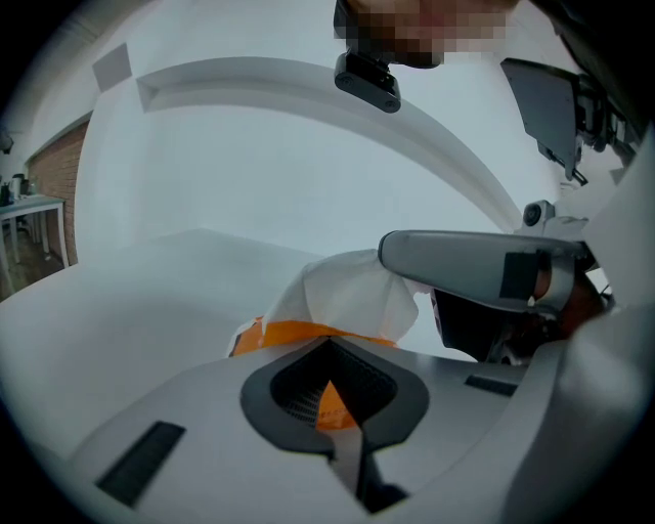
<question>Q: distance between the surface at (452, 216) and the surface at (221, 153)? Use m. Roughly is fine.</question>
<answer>1.25</answer>
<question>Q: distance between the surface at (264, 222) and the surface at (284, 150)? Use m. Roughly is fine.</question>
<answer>0.31</answer>
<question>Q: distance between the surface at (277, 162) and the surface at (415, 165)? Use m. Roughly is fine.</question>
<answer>0.65</answer>
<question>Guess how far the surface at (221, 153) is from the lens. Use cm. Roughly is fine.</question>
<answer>49</answer>
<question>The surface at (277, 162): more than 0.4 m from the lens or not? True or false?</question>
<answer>True.</answer>
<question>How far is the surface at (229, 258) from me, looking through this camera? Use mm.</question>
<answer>421</answer>
